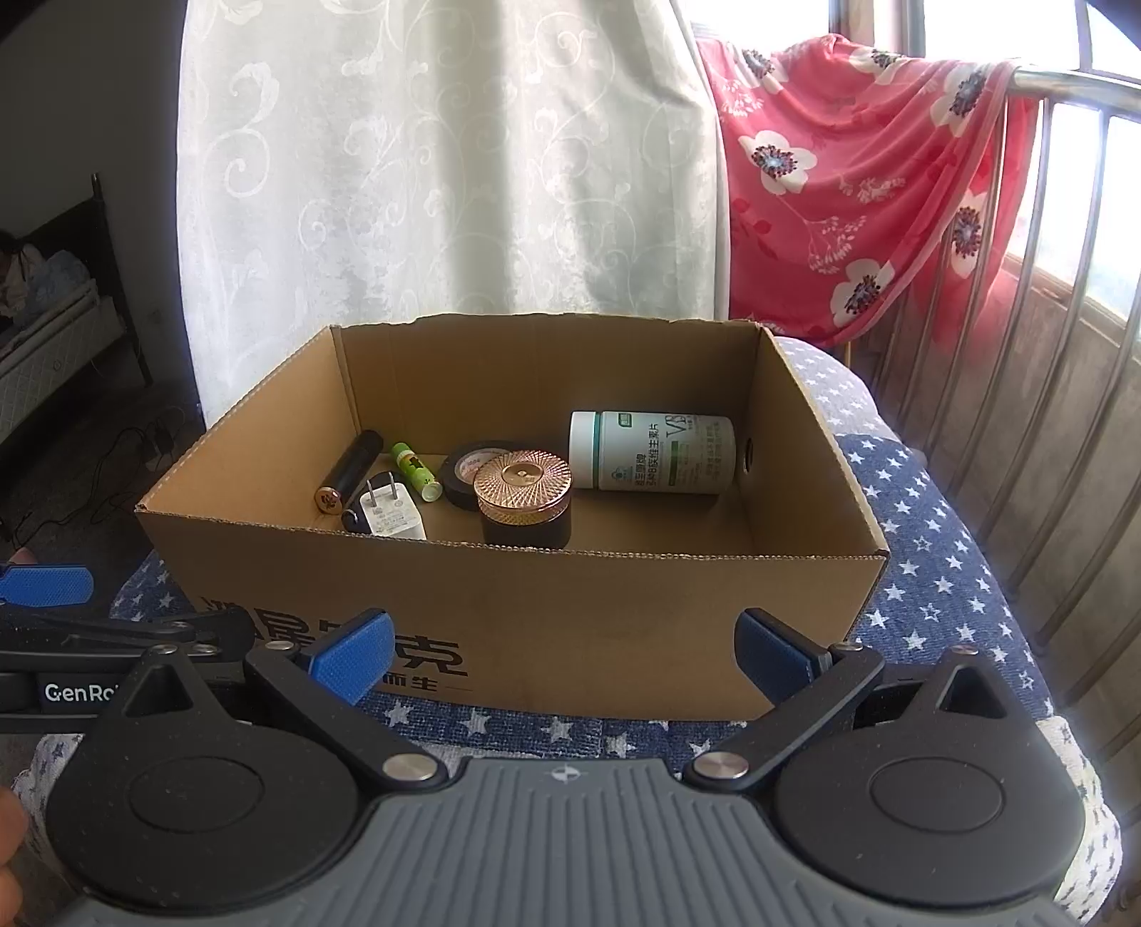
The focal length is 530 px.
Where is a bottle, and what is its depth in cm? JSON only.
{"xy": [653, 462], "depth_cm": 33.6}
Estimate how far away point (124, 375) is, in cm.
159.3
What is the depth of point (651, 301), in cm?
112.5
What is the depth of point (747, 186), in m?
1.182
